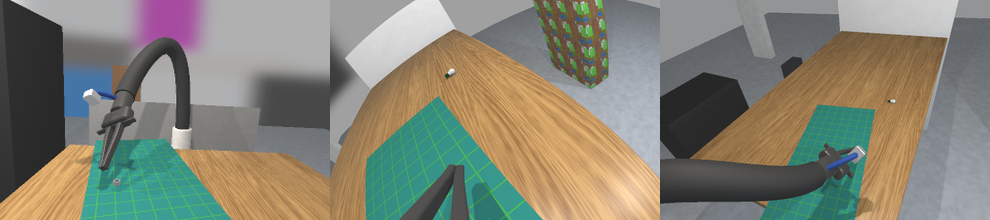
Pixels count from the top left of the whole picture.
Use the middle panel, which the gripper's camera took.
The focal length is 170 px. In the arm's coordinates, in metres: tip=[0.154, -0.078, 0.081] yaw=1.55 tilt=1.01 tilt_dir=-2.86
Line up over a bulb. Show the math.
Bulb: at (450, 73)
Spot straight below the gripper: (477, 188)
Gap right in the image: about -0.098 m
Gap up in the image: about 0.341 m
Image right, in the arm's axes = (cos(yaw), sin(yaw)) = (cos(1.55), sin(1.55)) = (0.021, 1.000)
Image up, in the arm's axes = (-sin(yaw), cos(yaw)) = (-1.000, 0.021)
Move = gap right * image right + gap up * image up = -0.098 * (0.021, 1.000) + 0.341 * (-1.000, 0.021) = (-0.343, -0.091) m
Target = tip + move = (0.154, -0.078) + (-0.343, -0.091) = (-0.189, -0.169) m
Length of the move = sqrt((-0.343)^2 + (-0.091)^2) = 0.355 m
Lined up before the move (within 0.02 m)? 0.355 >= 0.02, so no
